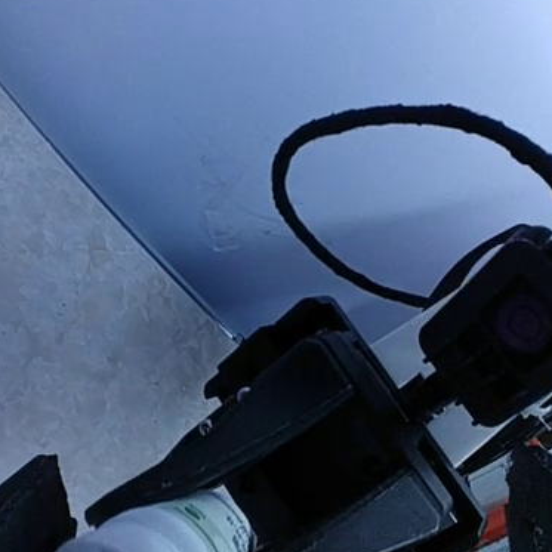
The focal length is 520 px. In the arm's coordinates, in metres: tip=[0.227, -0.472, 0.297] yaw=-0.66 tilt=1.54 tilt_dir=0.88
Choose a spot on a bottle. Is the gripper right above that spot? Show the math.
Bottle: pixel (193, 537)
Going straight down, the gripper lands at: (220, 521)
Error right in the image ≈ -0.009 m
Error up in the image ≈ -0.008 m
Image right, in the arm's axes = (cos(yaw), sin(yaw)) = (cos(-0.66), sin(-0.66)) = (0.790, -0.613)
Image up, in the arm's axes = (-sin(yaw), cos(yaw)) = (0.613, 0.790)
Move = error right * image right + error up * image up = -0.009 * (0.790, -0.613) + (-0.008) * (0.613, 0.790) = (-0.012, -0.001) m
New position = tip + move = (0.227, -0.472) + (-0.012, -0.001) = (0.215, -0.473) m
Distance to move = sqrt((-0.012)^2 + (-0.001)^2) = 0.012 m
Lined up (within 0.02 m)? 0.012 < 0.02, so yes
